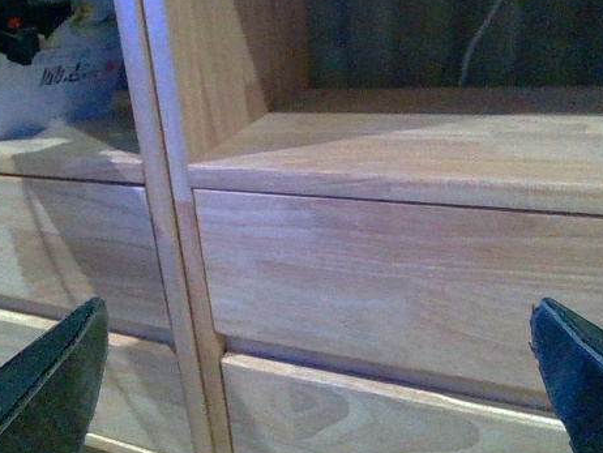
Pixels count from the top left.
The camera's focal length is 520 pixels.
Operator: which one is more distant the drawer fronts at (417, 274) or point (24, 388)
Robot: the drawer fronts at (417, 274)
Operator: How far is point (389, 394) from where the picture was taken?
Robot: 408 mm
Operator: Estimate how far from the lens point (591, 196) is.
Robot: 296 mm
Operator: Please report the distance between the lens and point (328, 0).
Robot: 653 mm
Operator: Does point (8, 188) or point (328, 33) sit farther from the camera?
Robot: point (328, 33)
Operator: Tell me how far into the scene point (191, 8) sits, measured from the camera.
Robot: 358 mm
